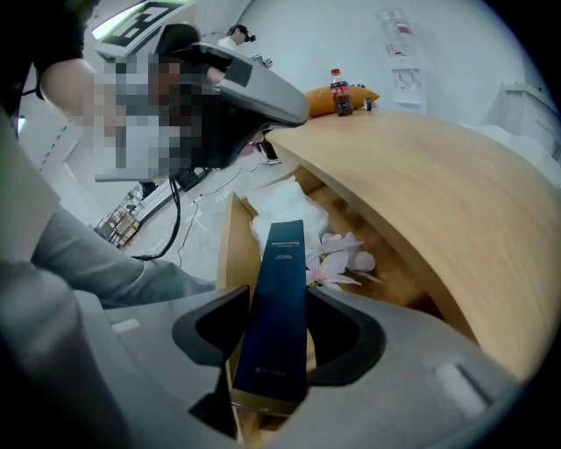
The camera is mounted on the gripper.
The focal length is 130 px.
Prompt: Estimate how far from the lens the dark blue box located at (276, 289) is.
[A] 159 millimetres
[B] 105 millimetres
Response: [B]

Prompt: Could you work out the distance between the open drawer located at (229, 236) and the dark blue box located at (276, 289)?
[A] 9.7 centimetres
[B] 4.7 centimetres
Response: [A]

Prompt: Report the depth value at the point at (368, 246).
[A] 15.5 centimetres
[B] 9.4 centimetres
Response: [A]

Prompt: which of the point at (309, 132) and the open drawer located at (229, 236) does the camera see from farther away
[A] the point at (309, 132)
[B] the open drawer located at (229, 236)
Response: [A]

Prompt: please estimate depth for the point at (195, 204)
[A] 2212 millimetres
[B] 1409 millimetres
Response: [B]

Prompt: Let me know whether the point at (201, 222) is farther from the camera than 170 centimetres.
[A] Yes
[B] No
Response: [B]

